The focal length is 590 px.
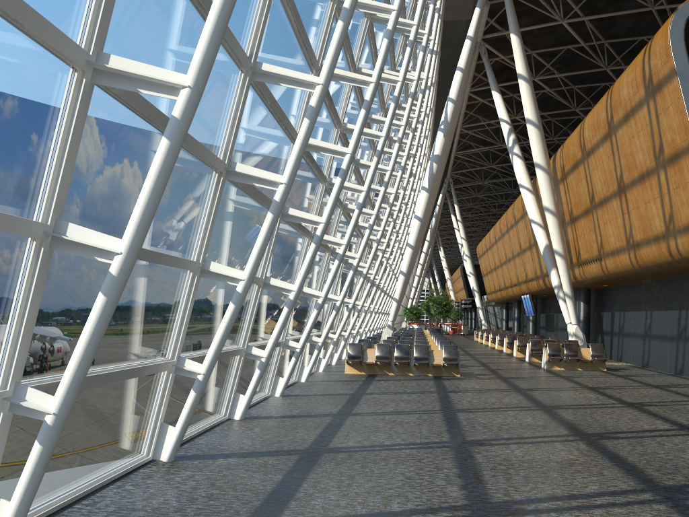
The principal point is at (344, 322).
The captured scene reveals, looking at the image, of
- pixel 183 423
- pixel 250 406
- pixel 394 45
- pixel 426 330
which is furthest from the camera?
pixel 426 330

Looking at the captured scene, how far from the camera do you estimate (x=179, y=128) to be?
12.2ft

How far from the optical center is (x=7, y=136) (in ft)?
11.1

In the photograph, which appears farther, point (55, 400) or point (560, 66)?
point (560, 66)

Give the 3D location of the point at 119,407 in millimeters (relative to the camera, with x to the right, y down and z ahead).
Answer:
(-2166, 814, 5709)

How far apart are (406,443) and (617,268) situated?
13824 millimetres

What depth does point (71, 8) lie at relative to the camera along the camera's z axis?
362 cm

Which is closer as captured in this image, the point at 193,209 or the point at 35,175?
the point at 35,175

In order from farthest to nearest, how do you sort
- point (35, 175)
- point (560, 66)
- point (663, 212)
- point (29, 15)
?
point (560, 66), point (663, 212), point (35, 175), point (29, 15)

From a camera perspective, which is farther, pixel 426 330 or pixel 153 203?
pixel 426 330

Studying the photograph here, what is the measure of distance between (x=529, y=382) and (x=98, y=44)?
44.4 ft

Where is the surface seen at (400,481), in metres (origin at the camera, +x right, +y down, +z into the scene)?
(0.55, 1.58, 5.93)

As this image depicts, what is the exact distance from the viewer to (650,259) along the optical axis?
15962 millimetres

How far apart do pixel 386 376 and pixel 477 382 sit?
2.53 metres

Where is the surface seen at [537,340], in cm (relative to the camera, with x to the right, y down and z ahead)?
(736, 69, 2256)

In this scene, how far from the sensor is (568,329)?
2459cm

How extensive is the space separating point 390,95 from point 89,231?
611 inches

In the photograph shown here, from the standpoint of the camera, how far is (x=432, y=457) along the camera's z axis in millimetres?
6976

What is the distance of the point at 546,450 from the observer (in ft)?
24.3

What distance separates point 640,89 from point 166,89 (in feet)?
45.5

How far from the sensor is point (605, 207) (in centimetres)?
1828

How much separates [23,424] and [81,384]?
2.60 feet

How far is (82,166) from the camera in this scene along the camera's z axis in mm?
4140
